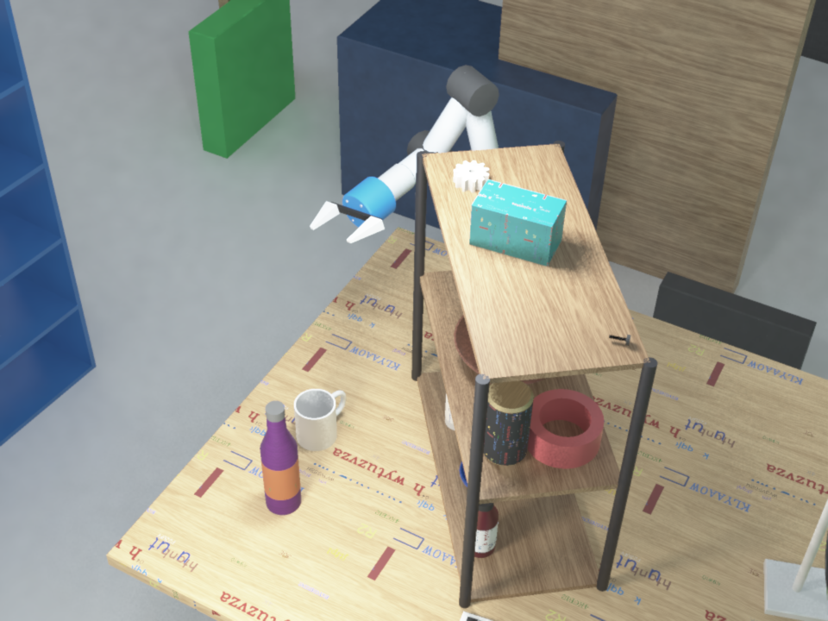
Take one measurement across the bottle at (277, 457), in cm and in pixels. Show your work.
Real size ≈ 5.7 cm
Edges: (261, 459), (297, 456)
Apparent size = sqrt((297 - 261)^2 + (459 - 456)^2) = 36 px
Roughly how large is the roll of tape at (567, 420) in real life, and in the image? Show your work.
Real size ≈ 12.0 cm
Edges: (561, 467), (571, 390)
Apparent size = sqrt((571 - 561)^2 + (467 - 390)^2) = 78 px
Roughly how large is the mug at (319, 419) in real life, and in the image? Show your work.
Real size ≈ 10.6 cm
Edges: (319, 389), (319, 450)
Apparent size = 450 - 389 = 61 px
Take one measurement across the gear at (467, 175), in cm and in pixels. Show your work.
Real size ≈ 5.3 cm
Edges: (453, 175), (488, 177)
Apparent size = sqrt((488 - 453)^2 + (177 - 175)^2) = 35 px
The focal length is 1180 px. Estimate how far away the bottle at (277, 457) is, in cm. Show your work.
Distance = focal length * real size / apparent size = 1180 * 5.7 / 36 = 186.8 cm
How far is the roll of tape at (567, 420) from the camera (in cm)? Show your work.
Distance = focal length * real size / apparent size = 1180 * 12.0 / 78 = 181.5 cm
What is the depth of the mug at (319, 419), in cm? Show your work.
Distance = focal length * real size / apparent size = 1180 * 10.6 / 61 = 205.0 cm
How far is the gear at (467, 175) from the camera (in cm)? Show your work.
Distance = focal length * real size / apparent size = 1180 * 5.3 / 35 = 178.7 cm
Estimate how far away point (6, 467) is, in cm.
312.1
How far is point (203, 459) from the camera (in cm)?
205.0
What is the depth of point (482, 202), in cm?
165.2
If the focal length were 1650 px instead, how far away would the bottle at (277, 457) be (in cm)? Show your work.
Distance = focal length * real size / apparent size = 1650 * 5.7 / 36 = 261.2 cm
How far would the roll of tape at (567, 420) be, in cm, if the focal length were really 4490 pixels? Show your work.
Distance = focal length * real size / apparent size = 4490 * 12.0 / 78 = 690.8 cm
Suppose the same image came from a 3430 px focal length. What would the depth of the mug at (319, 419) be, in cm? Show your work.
Distance = focal length * real size / apparent size = 3430 * 10.6 / 61 = 596.0 cm
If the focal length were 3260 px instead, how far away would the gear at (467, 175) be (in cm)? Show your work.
Distance = focal length * real size / apparent size = 3260 * 5.3 / 35 = 493.7 cm
